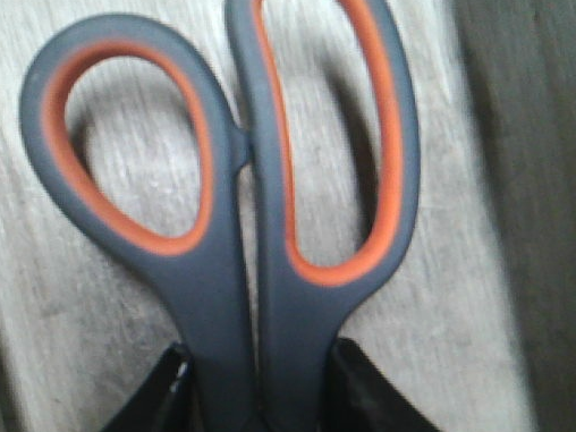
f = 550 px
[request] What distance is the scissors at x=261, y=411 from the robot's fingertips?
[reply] 0.008 meters.
